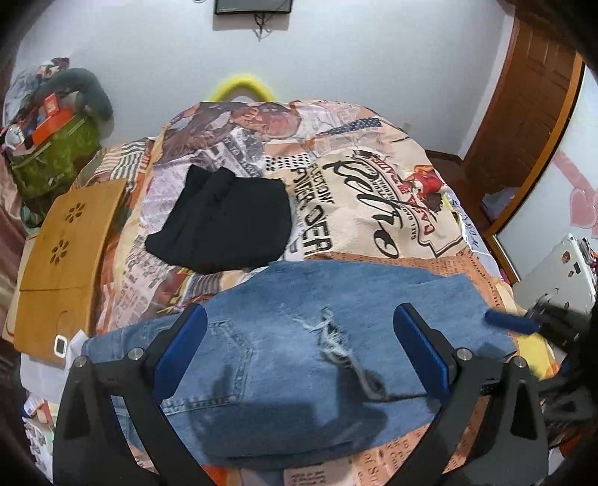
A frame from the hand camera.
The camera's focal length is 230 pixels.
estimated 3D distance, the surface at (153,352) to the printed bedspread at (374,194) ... 418 mm.
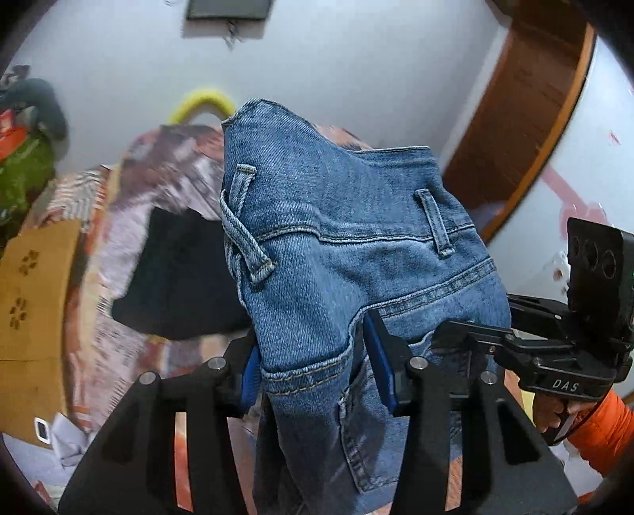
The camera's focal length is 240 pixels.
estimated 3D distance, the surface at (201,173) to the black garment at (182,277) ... 252 mm.
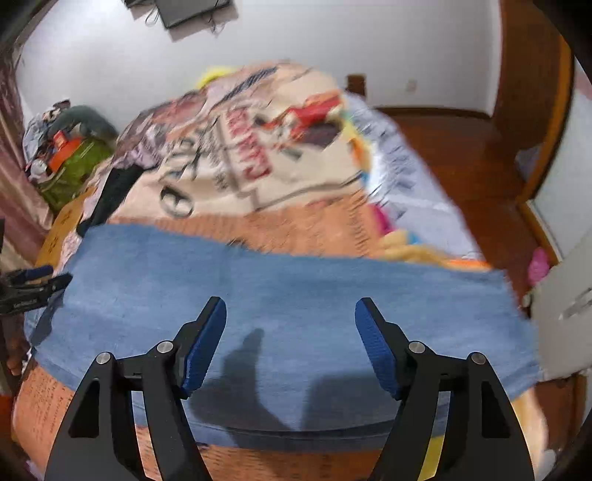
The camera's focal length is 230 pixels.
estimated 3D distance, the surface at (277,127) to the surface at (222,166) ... 141 mm.
